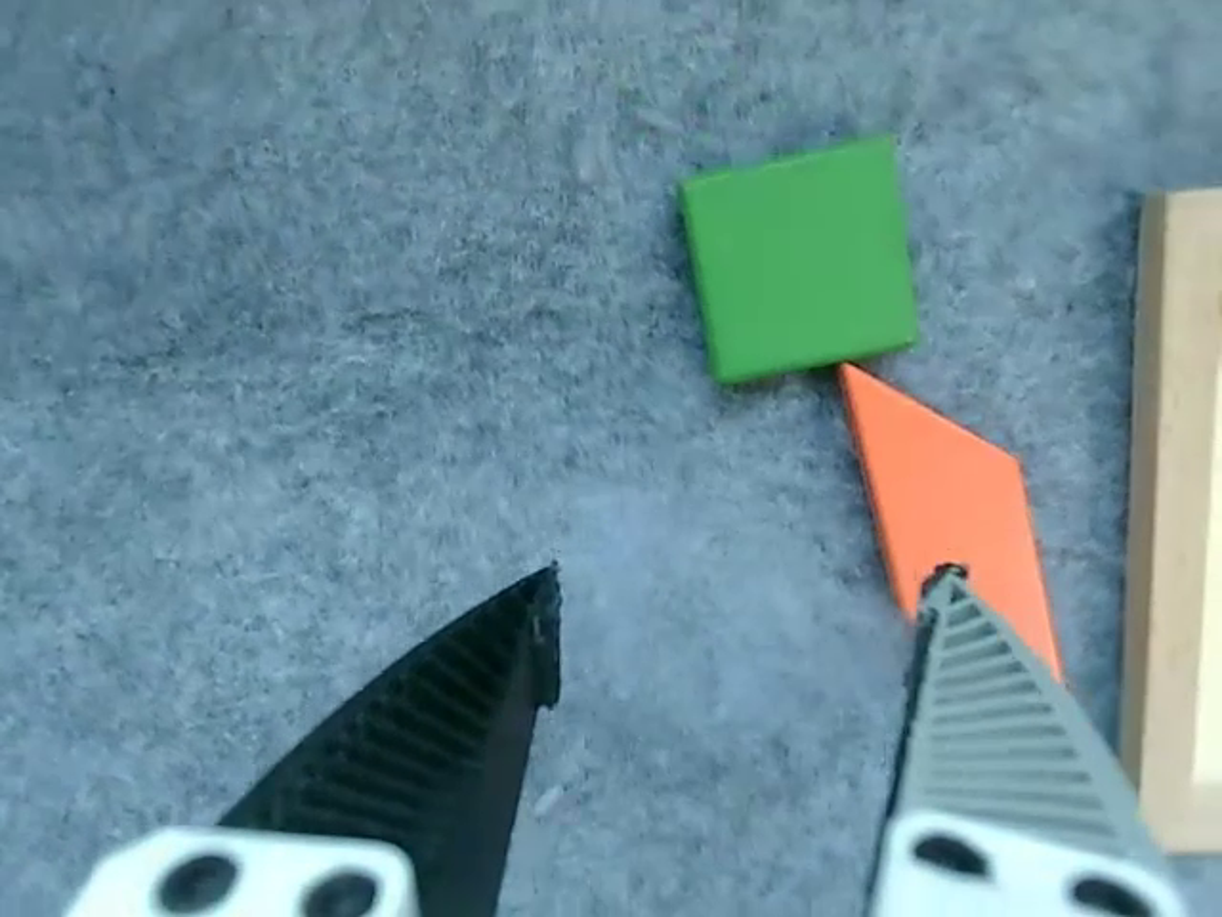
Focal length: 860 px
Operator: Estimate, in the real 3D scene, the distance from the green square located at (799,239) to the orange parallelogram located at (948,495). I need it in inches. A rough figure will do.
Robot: 2 in.
